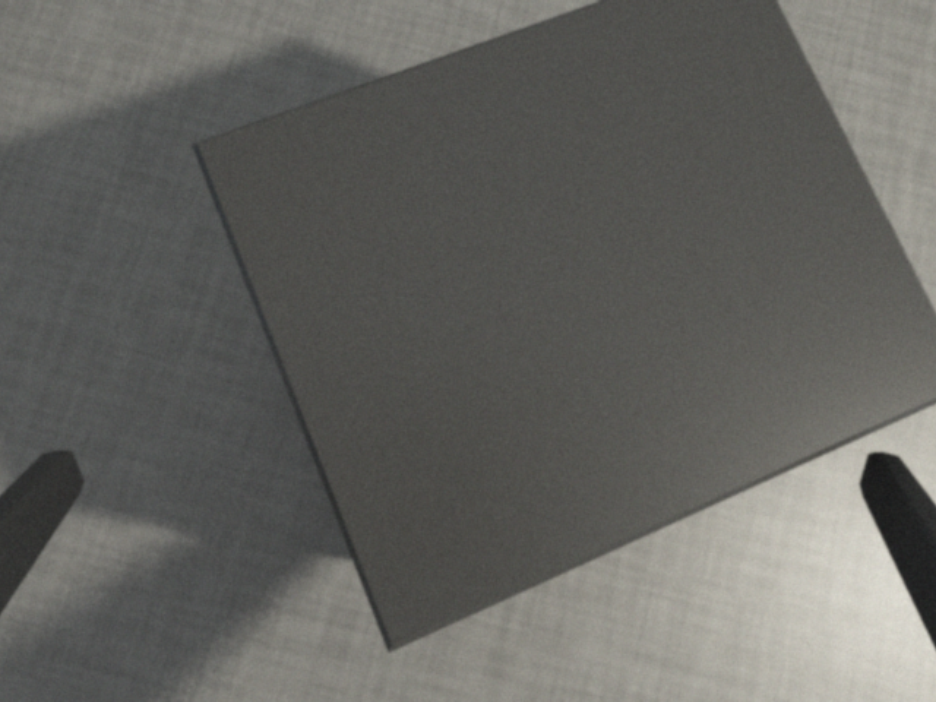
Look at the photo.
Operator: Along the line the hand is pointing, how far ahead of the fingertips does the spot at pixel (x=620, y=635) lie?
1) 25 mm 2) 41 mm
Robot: 1
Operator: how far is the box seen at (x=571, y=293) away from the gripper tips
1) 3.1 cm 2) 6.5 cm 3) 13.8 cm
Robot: 1
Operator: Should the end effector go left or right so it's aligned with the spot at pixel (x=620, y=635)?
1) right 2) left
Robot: 1
